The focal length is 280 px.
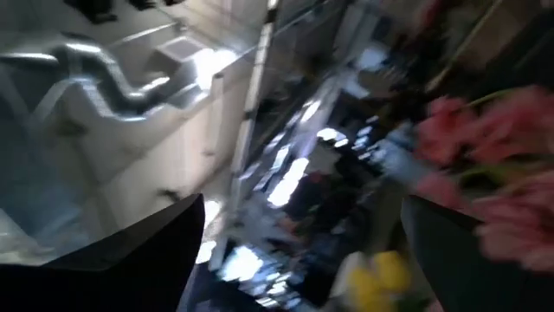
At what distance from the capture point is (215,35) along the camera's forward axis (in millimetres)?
2978

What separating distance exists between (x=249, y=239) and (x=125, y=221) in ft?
7.35

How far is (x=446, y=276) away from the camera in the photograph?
3.26 inches

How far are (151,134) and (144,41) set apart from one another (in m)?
0.99

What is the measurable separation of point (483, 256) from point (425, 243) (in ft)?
0.07

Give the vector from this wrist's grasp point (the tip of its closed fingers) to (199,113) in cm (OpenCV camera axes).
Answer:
(-101.8, -56.8, 345.0)

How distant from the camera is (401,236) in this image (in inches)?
132.14

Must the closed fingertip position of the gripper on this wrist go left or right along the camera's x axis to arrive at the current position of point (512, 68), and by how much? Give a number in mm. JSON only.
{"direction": "right", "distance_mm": 1918}

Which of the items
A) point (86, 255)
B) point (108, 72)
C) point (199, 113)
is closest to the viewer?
point (86, 255)

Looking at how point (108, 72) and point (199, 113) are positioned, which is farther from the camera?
point (199, 113)

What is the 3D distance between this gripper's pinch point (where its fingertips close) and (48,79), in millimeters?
2211

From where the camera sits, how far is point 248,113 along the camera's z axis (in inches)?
130.20

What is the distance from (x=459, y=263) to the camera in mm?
78

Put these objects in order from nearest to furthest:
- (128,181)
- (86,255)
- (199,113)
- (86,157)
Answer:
(86,255) < (86,157) < (128,181) < (199,113)

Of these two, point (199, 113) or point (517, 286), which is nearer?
point (517, 286)

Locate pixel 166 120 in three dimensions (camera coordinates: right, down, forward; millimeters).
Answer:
(-1251, -406, 3119)

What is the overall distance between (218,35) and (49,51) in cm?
166.5

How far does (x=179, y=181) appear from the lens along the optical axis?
153.60 inches

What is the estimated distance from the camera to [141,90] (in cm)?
215.7

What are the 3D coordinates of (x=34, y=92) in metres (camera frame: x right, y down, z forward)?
(-1.481, -0.393, 1.683)

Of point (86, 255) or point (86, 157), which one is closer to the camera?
point (86, 255)

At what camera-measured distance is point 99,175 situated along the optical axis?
8.796 ft

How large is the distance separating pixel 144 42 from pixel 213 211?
3166 mm

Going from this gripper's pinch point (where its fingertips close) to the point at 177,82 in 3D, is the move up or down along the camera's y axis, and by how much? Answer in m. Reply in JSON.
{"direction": "up", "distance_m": 0.659}

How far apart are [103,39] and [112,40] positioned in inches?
3.02

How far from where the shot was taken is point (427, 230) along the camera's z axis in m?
0.09

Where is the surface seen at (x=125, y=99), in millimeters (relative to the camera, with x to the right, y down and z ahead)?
(-1147, -433, 2082)
